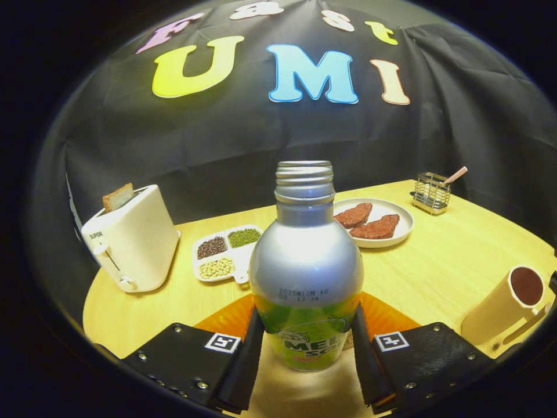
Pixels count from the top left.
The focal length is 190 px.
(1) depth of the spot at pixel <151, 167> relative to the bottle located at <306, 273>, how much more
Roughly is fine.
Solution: about 40 centimeters
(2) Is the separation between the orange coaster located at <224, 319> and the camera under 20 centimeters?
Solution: yep
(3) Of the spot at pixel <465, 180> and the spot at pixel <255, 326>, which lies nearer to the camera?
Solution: the spot at pixel <255, 326>
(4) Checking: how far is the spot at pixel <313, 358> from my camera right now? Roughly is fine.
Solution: about 10 centimeters
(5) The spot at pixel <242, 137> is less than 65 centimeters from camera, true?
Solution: yep
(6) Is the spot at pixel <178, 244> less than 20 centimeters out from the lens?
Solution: nope
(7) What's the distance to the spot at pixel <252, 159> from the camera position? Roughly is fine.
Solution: about 54 centimeters
